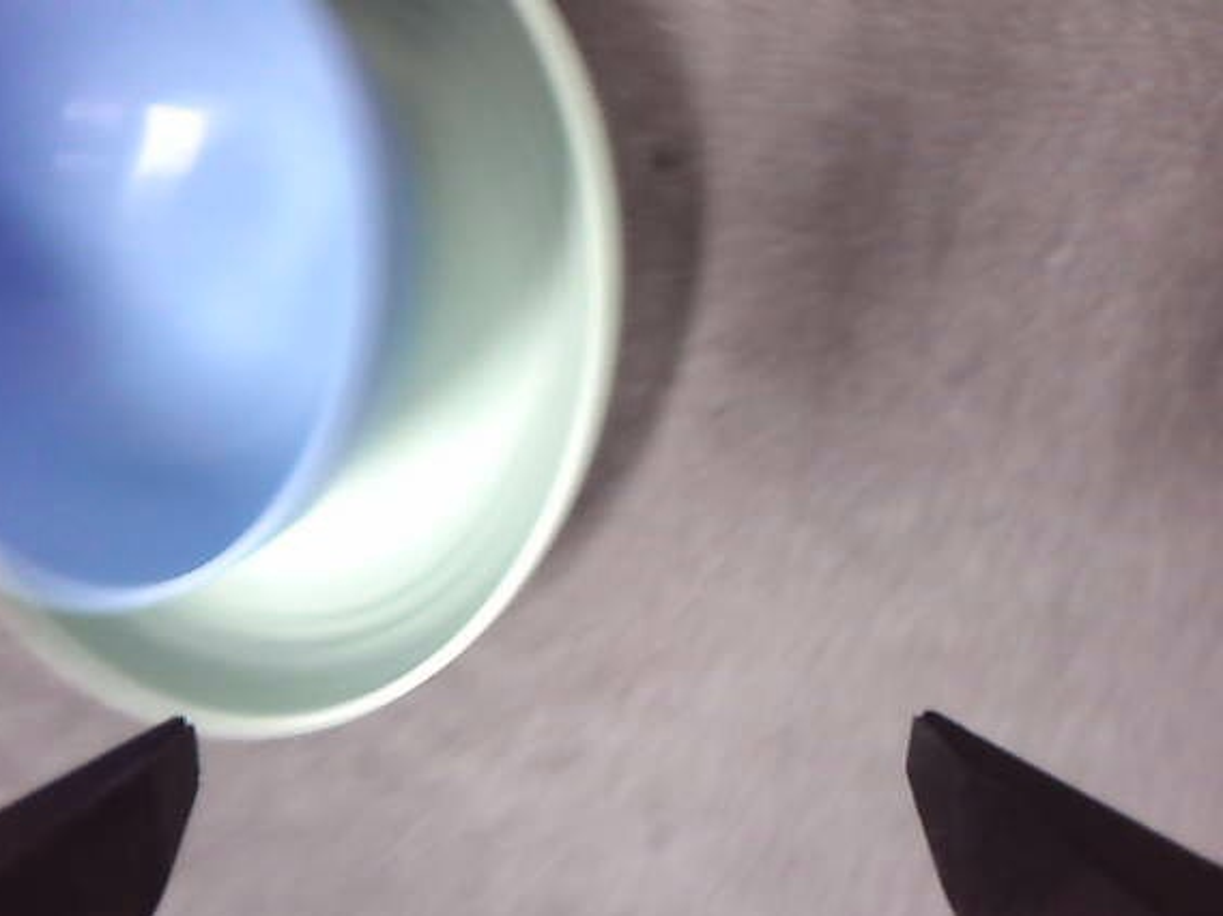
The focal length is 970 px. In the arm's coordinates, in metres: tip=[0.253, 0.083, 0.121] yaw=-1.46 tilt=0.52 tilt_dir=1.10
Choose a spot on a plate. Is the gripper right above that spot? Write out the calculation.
Plate: at (495, 431)
Going straight down, the gripper lands at: (742, 616)
Gap right in the image: about -0.056 m
Gap up in the image: about 0.039 m
Image right, in the arm's axes = (cos(yaw), sin(yaw)) = (cos(-1.46), sin(-1.46)) = (0.111, -0.994)
Image up, in the arm's axes = (-sin(yaw), cos(yaw)) = (0.994, 0.111)
Move = gap right * image right + gap up * image up = -0.056 * (0.111, -0.994) + 0.039 * (0.994, 0.111) = (0.033, 0.060) m
Goal = tip + move = (0.253, 0.083) + (0.033, 0.060) = (0.286, 0.143) m
Distance to move = sqrt(0.033^2 + 0.060^2) = 0.068 m
Lined up (within 0.02 m)? 0.068 >= 0.02, so no
